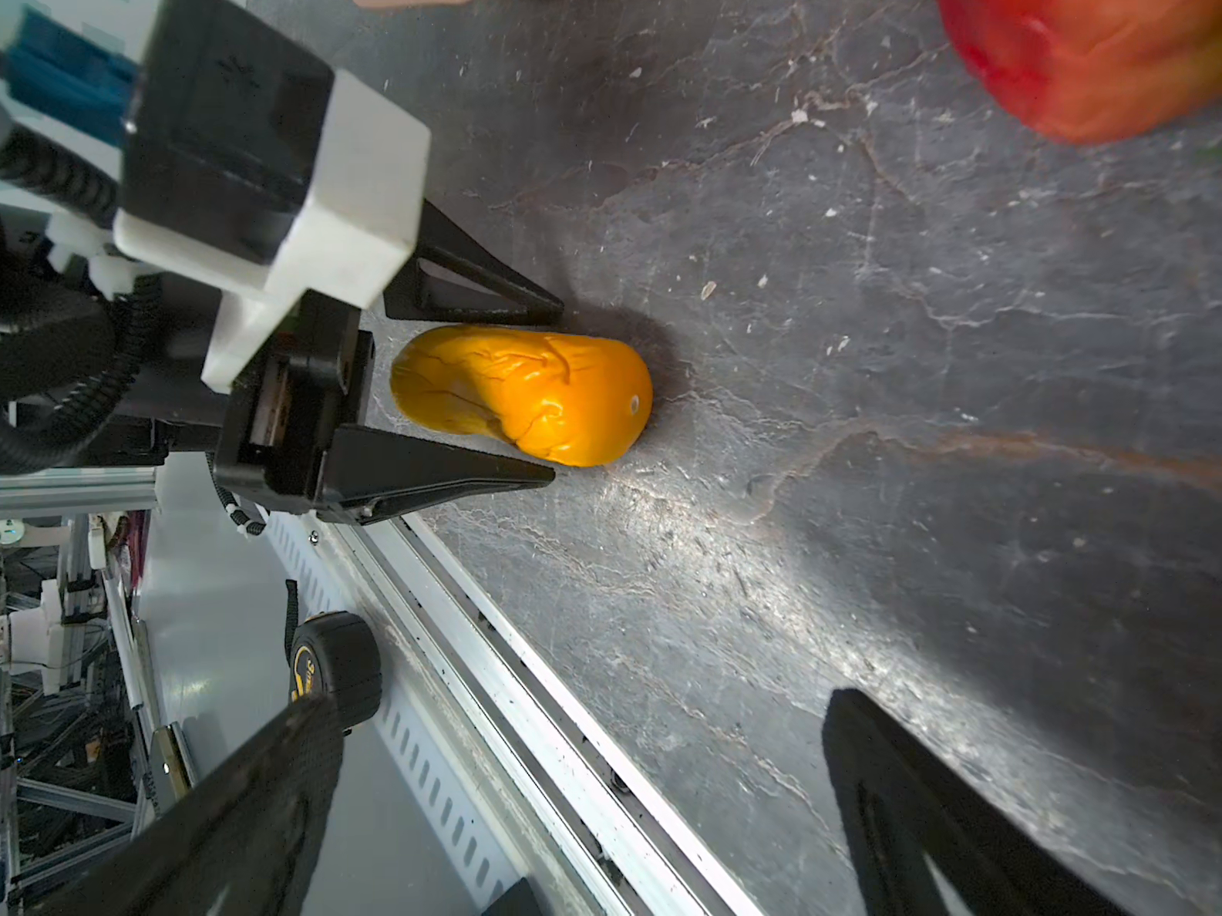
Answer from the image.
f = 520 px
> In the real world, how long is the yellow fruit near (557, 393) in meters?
0.101 metres
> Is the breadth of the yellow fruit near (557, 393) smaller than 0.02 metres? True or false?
false
